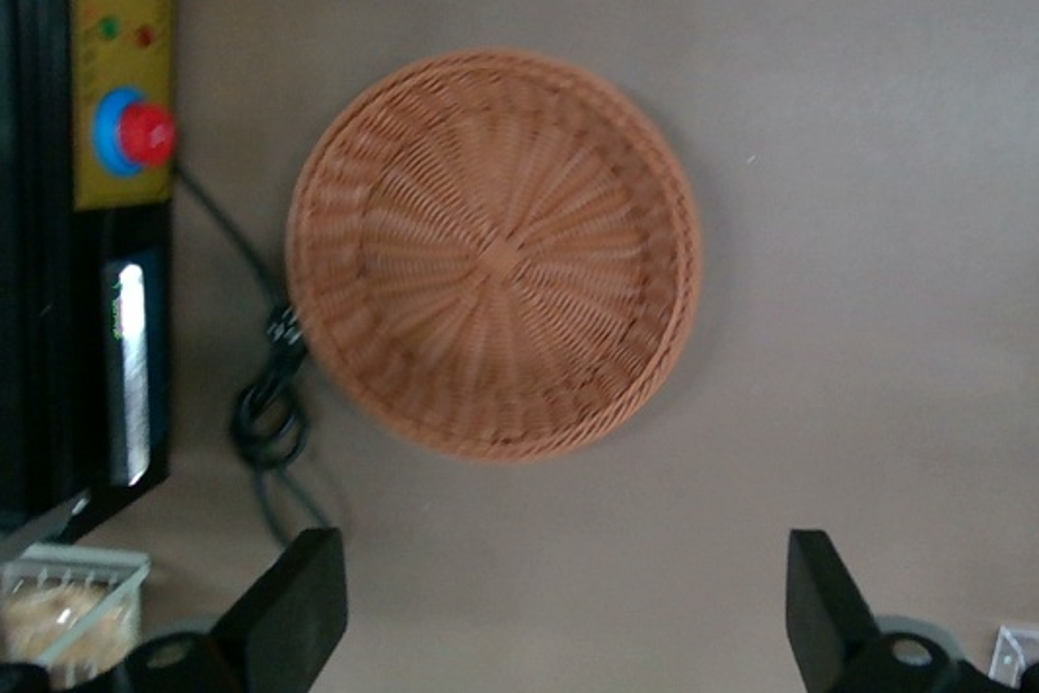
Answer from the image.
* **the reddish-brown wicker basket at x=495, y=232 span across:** 290mm
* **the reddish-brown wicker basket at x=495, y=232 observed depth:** 569mm
